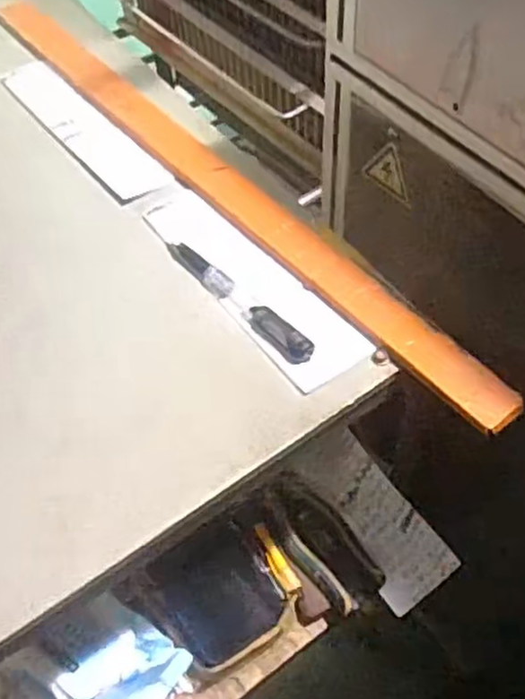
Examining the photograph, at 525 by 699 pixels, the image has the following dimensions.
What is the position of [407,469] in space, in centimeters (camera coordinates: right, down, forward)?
(13.4, 11.1, 63.9)

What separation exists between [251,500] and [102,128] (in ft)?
1.140

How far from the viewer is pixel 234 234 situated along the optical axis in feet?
1.743

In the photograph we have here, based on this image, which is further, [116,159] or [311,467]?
[311,467]

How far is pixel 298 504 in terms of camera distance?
2.106 feet

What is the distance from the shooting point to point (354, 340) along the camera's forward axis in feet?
1.538

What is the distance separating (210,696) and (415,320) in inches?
14.28

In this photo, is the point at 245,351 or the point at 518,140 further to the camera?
the point at 245,351

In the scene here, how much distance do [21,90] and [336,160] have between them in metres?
0.287

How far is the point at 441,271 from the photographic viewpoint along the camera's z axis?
1.901 ft

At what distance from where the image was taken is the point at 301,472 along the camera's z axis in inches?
25.93

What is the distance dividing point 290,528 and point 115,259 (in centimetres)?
27.8

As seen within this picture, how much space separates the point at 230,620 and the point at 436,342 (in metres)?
0.304

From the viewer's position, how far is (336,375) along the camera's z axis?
1.498 ft

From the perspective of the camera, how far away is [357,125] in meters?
0.550

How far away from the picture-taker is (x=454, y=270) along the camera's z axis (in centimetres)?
57.2

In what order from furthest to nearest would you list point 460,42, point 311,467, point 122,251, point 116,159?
point 311,467 > point 116,159 > point 122,251 > point 460,42

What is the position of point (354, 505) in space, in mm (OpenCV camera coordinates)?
(85, 145, 637)

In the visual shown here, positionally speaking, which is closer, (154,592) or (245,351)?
(245,351)

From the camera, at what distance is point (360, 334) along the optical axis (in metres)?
0.470

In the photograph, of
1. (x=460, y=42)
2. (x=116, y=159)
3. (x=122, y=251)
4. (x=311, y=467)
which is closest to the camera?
(x=460, y=42)

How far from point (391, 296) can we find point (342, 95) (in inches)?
6.46

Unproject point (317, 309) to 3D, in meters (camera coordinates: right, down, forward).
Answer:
(0.038, -0.025, 0.484)
